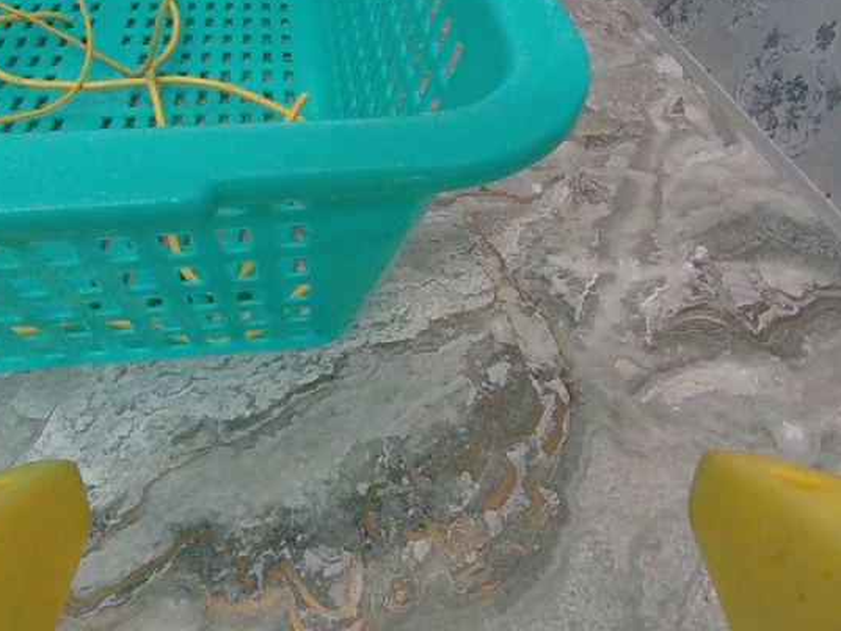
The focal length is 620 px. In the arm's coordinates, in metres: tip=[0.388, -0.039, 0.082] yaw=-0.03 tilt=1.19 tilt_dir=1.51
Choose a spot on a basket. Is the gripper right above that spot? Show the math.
Basket: pixel (397, 145)
Spot straight below the gripper: (372, 600)
Error right in the picture ≈ -0.001 m
Error up in the picture ≈ 0.032 m
Picture right, in the arm's axes = (cos(yaw), sin(yaw)) = (cos(-0.03), sin(-0.03)) = (1.000, -0.030)
Picture up, in the arm's axes = (-sin(yaw), cos(yaw)) = (0.030, 1.000)
Move = error right · picture right + error up · picture up = -0.001 · (1.000, -0.030) + 0.032 · (0.030, 1.000) = (0.000, 0.032) m
New position = tip + move = (0.388, -0.039) + (0.000, 0.032) = (0.388, -0.007) m
Length of the move = √(0.000² + 0.032²) = 0.032 m
Lined up (within 0.02 m)? 0.032 ≥ 0.02, so no
